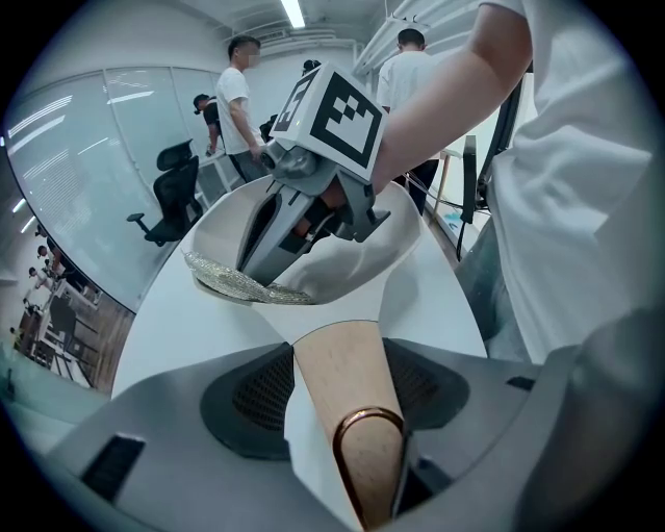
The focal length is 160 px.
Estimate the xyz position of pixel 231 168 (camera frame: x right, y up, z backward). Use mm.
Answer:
(-2015, 1944, -2507)

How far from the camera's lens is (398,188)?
224 mm

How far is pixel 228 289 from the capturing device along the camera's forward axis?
0.113 meters

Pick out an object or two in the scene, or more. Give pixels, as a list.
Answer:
- copper hanging ring (365, 422)
- light wooden handle (334, 359)

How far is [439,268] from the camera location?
0.726 feet

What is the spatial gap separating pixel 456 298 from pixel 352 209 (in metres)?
0.195

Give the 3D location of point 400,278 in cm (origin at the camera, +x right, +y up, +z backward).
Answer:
(9.7, -1.8, -21.6)

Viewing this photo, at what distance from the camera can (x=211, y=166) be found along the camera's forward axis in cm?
195.2

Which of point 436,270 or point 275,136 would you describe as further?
point 436,270

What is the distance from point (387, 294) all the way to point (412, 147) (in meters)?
0.176

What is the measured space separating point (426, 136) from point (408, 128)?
0.022m

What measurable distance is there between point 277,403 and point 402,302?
0.581 ft

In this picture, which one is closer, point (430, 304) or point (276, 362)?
point (276, 362)

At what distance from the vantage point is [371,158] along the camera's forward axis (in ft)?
0.338

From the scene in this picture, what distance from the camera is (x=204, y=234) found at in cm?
17.7

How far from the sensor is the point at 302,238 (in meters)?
0.126

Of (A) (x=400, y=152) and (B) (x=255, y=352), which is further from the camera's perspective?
(A) (x=400, y=152)

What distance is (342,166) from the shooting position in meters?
0.094
